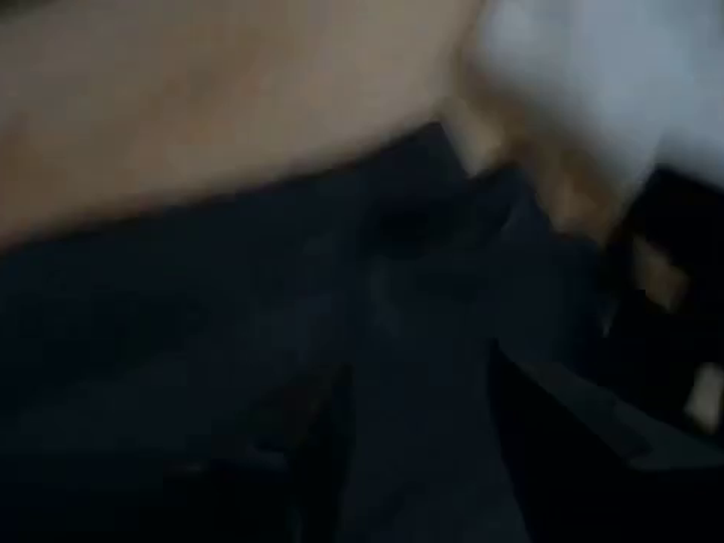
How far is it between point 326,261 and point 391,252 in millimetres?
32

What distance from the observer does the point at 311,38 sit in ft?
0.79

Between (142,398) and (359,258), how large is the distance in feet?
0.33

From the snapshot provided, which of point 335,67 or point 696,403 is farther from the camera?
point 335,67

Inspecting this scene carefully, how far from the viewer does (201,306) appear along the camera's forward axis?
18.2cm

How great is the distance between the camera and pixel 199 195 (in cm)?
19.4

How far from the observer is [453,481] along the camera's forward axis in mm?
198

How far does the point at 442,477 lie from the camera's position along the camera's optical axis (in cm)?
19.7

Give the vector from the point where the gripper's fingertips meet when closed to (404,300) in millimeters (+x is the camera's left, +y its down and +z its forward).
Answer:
(-4, -7, 109)

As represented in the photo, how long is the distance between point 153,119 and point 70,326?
0.09 m

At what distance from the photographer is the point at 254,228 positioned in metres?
0.20

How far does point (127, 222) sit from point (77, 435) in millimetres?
74

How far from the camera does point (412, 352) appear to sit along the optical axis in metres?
0.21

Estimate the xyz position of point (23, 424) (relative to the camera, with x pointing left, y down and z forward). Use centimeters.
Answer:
(10.3, 4.7, 15.1)

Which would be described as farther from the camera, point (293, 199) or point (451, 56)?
point (451, 56)

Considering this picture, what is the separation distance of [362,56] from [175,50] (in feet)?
0.30

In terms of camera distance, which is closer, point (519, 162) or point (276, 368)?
point (276, 368)

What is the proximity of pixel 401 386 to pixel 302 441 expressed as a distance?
0.476 ft

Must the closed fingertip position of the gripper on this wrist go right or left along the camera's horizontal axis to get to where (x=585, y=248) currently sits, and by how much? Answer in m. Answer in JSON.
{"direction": "right", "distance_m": 0.107}

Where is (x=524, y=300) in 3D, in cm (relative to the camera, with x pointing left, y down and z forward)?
(-8.1, 1.5, 24.0)

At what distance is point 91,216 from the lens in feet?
0.58

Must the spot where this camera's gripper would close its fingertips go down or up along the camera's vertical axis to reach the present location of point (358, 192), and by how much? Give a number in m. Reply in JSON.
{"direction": "up", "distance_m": 0.056}

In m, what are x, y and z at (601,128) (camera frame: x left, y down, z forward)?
(-0.134, -0.080, 0.266)

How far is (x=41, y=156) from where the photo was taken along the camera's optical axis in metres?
0.18

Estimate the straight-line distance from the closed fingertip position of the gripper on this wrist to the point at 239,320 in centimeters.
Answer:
9.9
